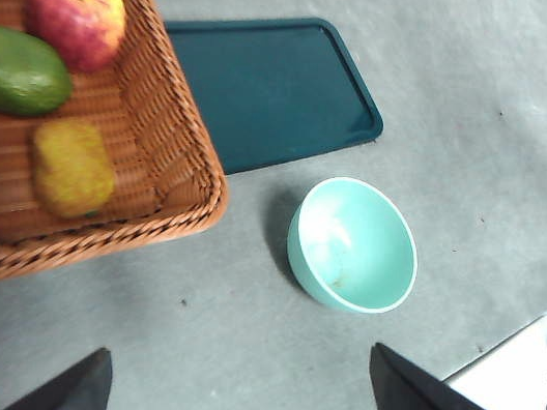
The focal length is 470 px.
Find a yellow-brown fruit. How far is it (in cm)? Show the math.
Position in the image: (73, 168)
Opposite edges: (64, 118), (81, 215)
Span in the image = √((81 - 64)² + (215 - 118)²) = 98 px
Physical span ≈ 6.7 cm
Distance = focal length × physical span / span in the image = 470 × 6.7 / 98 = 32.1 cm
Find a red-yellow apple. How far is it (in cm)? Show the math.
Position in the image: (80, 24)
Opposite edges: (37, 35), (123, 35)
Span in the image = 123 - 37 = 86 px
Physical span ≈ 6.1 cm
Distance = focal length × physical span / span in the image = 470 × 6.1 / 86 = 33.3 cm
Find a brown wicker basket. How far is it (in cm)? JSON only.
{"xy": [163, 120], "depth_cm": 37.0}
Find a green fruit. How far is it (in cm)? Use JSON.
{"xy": [5, 69], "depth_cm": 31.0}
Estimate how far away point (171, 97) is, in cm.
36.4
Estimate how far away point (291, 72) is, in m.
0.508
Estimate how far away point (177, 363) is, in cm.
35.1
